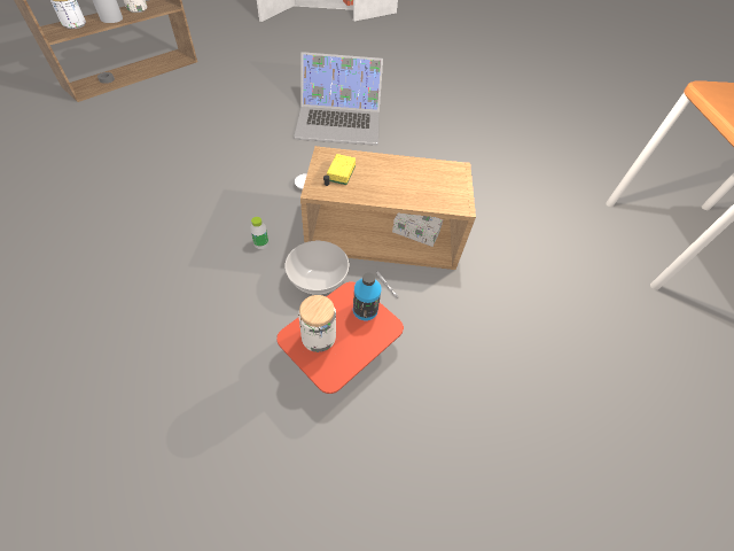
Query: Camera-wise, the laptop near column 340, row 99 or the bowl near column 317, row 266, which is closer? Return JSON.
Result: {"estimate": "bowl"}
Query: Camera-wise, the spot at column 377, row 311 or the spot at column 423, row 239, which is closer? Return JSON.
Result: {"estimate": "spot at column 377, row 311"}
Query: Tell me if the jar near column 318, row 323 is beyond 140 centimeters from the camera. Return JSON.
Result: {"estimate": false}
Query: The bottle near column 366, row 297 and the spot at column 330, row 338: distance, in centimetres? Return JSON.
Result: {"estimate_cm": 12.7}
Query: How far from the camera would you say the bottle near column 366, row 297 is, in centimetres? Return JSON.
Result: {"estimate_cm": 97.7}
